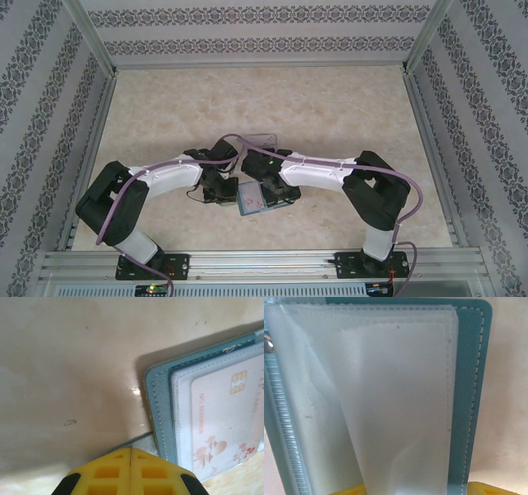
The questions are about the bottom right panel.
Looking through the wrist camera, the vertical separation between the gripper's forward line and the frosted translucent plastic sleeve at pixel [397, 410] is 3.9 centimeters up.
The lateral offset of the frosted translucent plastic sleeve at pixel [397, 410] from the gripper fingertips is 1.1 centimeters left.
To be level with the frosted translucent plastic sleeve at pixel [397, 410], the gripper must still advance 0.8 centimeters.
